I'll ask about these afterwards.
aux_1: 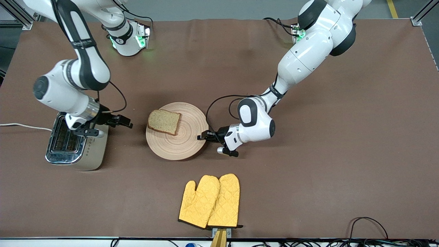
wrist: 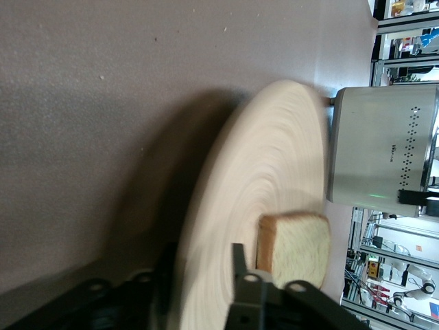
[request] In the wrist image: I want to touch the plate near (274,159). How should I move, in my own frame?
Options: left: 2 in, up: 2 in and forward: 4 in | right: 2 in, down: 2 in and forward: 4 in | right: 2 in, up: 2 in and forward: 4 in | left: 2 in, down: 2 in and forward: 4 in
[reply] right: 2 in, up: 2 in and forward: 4 in
